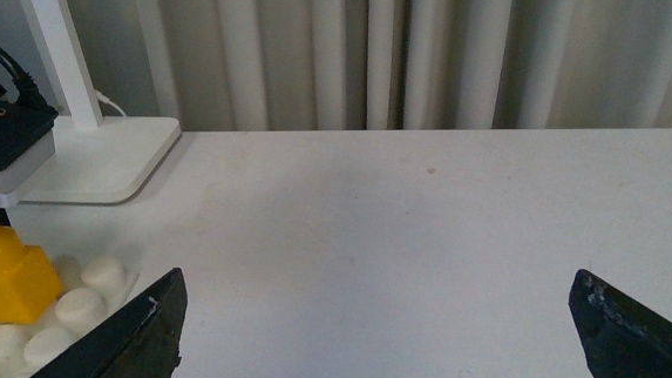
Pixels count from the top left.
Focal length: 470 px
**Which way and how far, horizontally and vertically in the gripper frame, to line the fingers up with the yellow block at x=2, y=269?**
19.3cm left, 10.6cm down

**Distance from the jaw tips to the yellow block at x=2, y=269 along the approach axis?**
12.3cm

